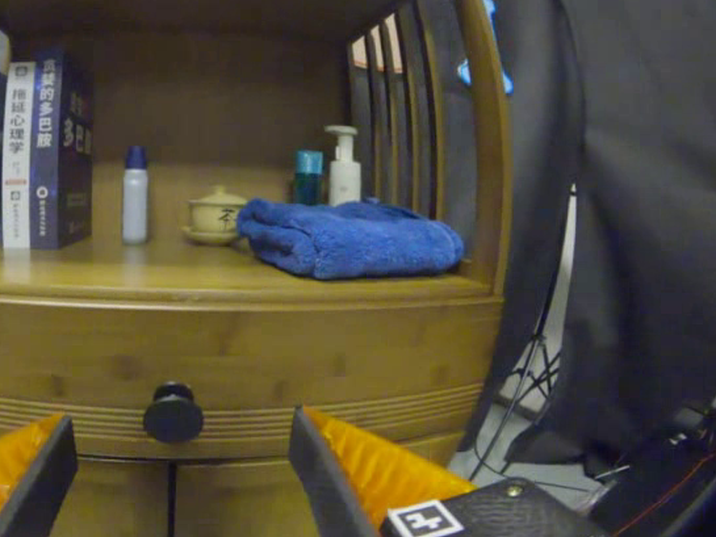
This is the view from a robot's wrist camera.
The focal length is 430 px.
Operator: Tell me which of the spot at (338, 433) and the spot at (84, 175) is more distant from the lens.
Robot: spot at (84, 175)
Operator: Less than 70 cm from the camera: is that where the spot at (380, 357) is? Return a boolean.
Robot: True
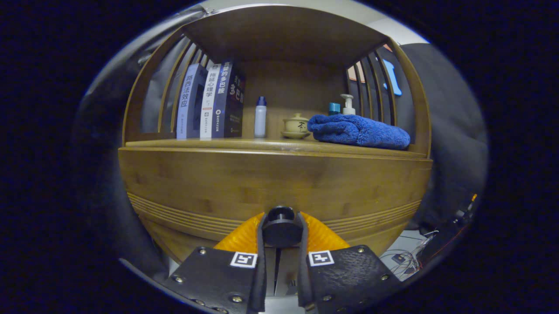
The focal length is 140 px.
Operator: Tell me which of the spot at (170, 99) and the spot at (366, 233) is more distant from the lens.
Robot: spot at (170, 99)
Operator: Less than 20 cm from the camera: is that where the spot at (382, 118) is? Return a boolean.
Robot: False
